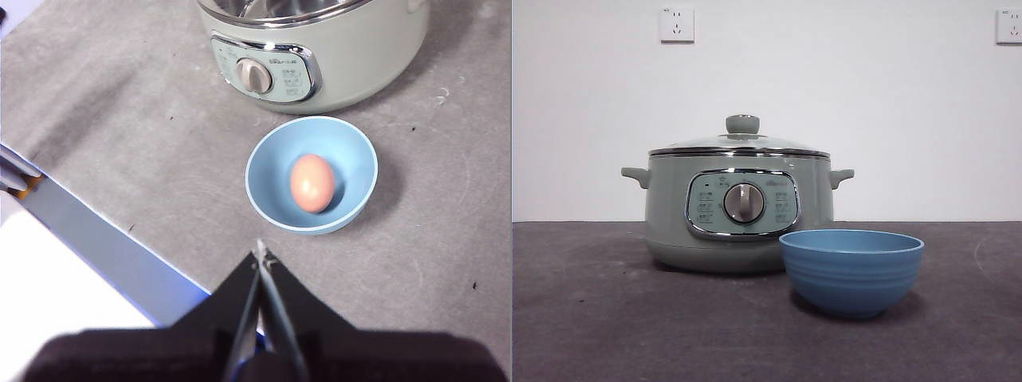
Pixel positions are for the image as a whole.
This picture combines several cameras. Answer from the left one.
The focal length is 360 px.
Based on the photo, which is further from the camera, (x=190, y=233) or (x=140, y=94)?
(x=140, y=94)

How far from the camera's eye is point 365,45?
1.077ft

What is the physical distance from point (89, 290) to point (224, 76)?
28.4 cm

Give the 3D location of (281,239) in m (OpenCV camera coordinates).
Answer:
(0.020, 0.050, 0.363)

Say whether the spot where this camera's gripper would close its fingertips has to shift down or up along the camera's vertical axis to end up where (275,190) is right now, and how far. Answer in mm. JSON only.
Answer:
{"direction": "up", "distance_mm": 25}

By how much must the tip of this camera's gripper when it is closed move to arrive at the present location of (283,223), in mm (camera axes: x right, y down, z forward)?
(21, 5, 194)

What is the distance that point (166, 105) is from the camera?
498 mm

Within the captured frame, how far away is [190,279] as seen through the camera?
369mm

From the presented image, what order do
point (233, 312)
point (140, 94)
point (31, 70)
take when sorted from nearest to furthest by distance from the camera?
point (233, 312) → point (140, 94) → point (31, 70)

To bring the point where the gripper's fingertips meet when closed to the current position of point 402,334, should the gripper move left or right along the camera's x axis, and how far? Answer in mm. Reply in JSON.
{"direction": "right", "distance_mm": 23}

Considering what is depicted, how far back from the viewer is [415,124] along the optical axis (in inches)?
15.07

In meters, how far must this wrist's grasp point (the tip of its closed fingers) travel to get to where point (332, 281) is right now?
0.215

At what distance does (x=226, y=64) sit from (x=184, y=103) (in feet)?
0.425

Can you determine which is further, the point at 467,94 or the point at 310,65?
the point at 467,94

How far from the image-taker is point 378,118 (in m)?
0.399

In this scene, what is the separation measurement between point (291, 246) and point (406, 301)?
0.112 m

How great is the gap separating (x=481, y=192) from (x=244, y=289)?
1.027 feet

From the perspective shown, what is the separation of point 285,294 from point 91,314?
360mm

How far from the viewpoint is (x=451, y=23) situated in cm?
43.1

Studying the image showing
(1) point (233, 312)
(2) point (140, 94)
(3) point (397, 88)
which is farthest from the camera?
(2) point (140, 94)

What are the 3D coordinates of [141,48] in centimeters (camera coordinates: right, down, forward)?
(-19.0, -22.4, 57.3)

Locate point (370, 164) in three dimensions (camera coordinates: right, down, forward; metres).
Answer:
(0.100, -0.023, 0.328)

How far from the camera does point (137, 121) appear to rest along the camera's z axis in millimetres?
498

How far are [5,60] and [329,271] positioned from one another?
2.316ft

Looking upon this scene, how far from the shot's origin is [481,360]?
0.054 m

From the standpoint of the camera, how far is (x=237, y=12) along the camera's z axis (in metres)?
0.425

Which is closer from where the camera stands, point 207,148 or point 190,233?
point 190,233
